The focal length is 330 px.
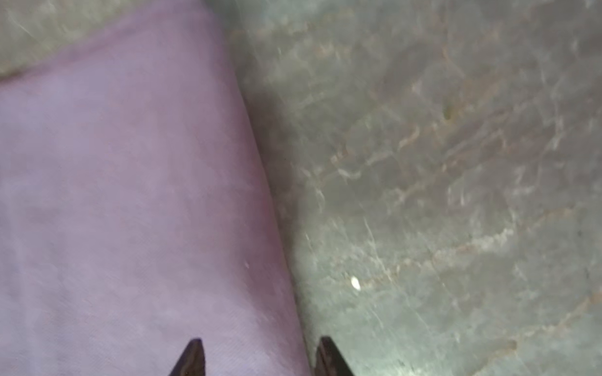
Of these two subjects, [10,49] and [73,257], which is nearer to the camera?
[73,257]

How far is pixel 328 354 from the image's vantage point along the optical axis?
90 mm

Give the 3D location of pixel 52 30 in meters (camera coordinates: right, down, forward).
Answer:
(-0.154, -0.092, 0.182)

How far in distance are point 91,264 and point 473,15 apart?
22.4 centimetres

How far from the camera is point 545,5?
0.624 ft

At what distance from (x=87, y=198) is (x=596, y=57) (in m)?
0.26

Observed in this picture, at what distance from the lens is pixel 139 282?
0.444 feet

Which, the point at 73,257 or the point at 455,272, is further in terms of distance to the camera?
the point at 455,272

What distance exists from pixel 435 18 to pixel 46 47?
23.0cm

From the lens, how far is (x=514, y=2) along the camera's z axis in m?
0.19

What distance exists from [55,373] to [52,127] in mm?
103

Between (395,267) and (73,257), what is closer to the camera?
(73,257)

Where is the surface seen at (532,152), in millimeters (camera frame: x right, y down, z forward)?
(117, -18, 188)

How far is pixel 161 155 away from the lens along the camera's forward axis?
0.443ft

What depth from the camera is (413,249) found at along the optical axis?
0.18m

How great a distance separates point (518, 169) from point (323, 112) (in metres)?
0.10

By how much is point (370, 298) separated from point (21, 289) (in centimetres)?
16.7

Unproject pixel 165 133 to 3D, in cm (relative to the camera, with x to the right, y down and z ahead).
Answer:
(-5.9, -2.2, 13.5)

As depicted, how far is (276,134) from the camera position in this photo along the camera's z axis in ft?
0.60

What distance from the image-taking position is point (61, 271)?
133 mm

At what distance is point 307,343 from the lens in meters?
0.18
